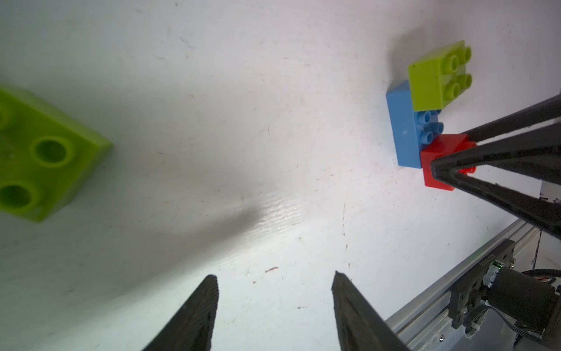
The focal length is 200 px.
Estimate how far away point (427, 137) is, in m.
0.15
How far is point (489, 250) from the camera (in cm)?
31.7
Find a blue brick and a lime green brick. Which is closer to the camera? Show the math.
Blue brick: at (415, 127), depth ≈ 14.9 cm
Lime green brick: at (439, 79), depth ≈ 12.5 cm
Depths: 12.5 < 14.9
Closer to the camera: lime green brick
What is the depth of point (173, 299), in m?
0.11
